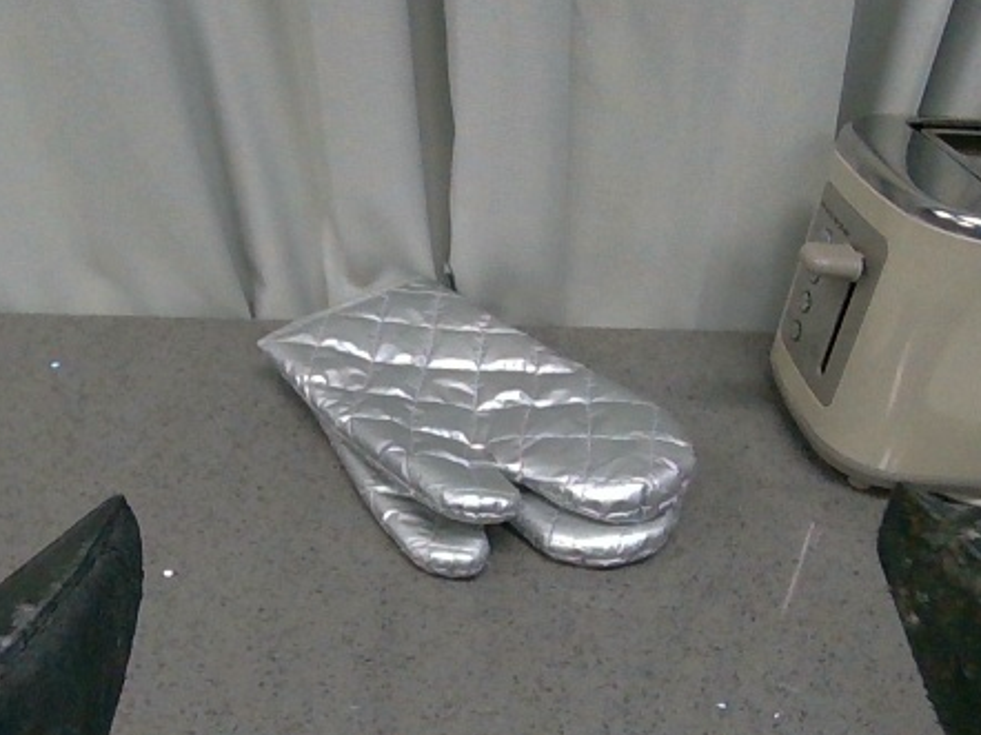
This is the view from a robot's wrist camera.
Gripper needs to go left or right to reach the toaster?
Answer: right
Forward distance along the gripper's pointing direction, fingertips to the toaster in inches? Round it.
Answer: ~13 inches
